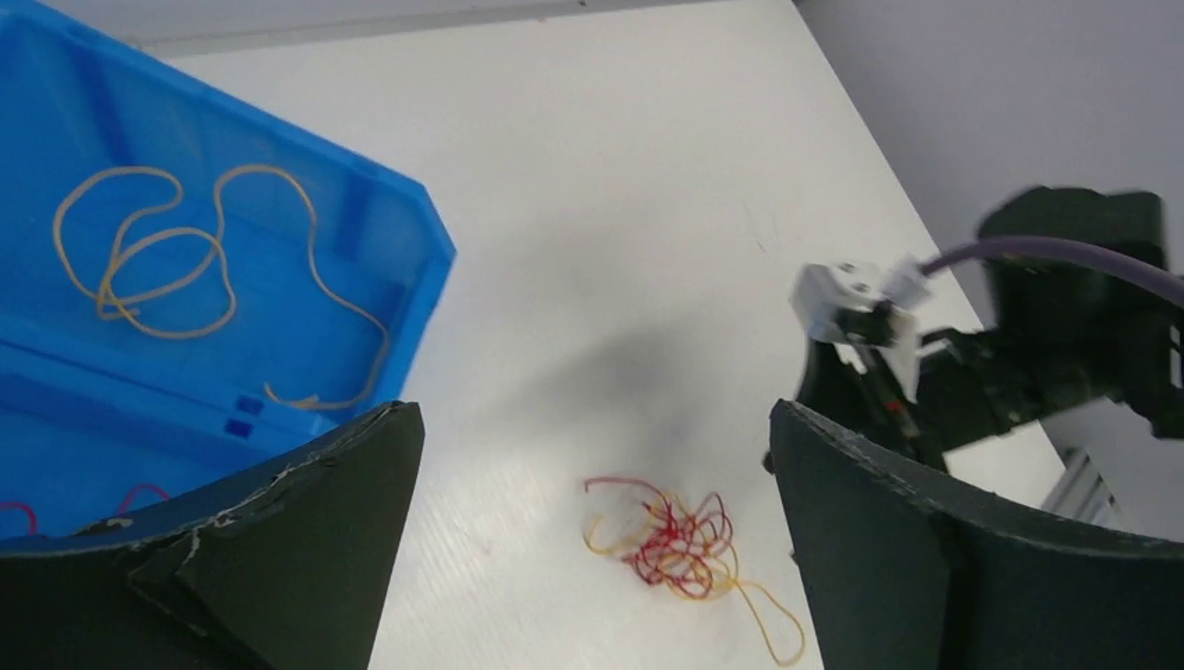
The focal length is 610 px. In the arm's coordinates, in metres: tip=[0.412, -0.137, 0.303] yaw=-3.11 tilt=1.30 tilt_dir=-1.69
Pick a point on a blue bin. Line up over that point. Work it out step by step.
Blue bin: at (133, 411)
Going straight down, the gripper lands at: (396, 517)
Error right in the picture ≈ -0.126 m
Error up in the picture ≈ 0.026 m
Picture right, in the arm's axes = (cos(yaw), sin(yaw)) = (cos(-3.11), sin(-3.11)) = (-1.000, -0.032)
Picture up, in the arm's axes = (-sin(yaw), cos(yaw)) = (0.032, -1.000)
Move = error right · picture right + error up · picture up = -0.126 · (-1.000, -0.032) + 0.026 · (0.032, -1.000) = (0.127, -0.022) m
Goal = tip + move = (0.412, -0.137) + (0.127, -0.022) = (0.539, -0.159) m
Distance to move = √(0.127² + (-0.022)²) = 0.129 m
Lined up already (within 0.02 m)? 0.129 ≥ 0.02, so no
